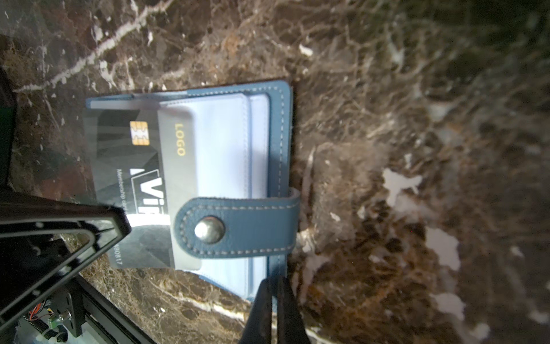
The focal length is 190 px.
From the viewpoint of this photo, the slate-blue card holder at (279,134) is 7.8cm away.
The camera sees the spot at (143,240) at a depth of 11.6cm.
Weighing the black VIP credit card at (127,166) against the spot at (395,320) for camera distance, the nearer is the spot at (395,320).
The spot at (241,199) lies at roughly 6.7cm from the camera.
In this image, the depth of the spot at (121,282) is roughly 18.1cm.
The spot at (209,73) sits 9.6cm from the camera.
